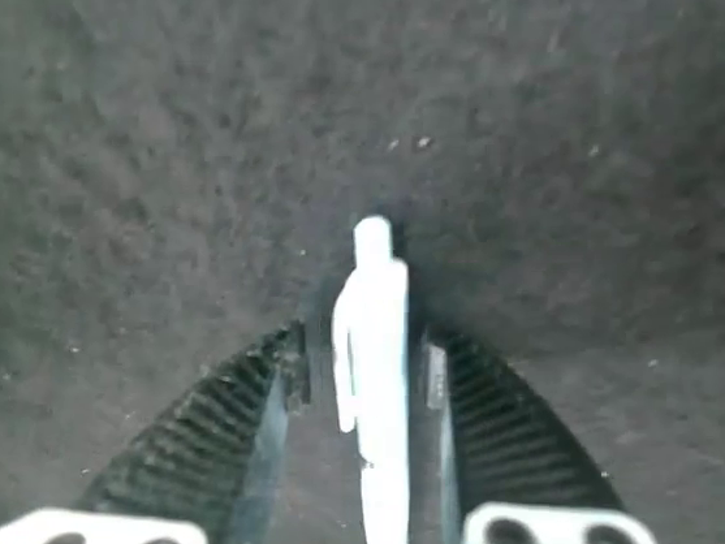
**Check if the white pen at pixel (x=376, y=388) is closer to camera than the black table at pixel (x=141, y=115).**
no

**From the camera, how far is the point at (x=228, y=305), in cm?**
12.6 centimeters

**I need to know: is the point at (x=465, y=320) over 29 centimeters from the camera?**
no

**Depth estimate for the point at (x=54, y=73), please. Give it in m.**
0.096 meters

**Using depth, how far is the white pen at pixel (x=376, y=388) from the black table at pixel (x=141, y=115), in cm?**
7.0 centimeters

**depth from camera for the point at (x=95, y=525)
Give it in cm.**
7.7 centimeters

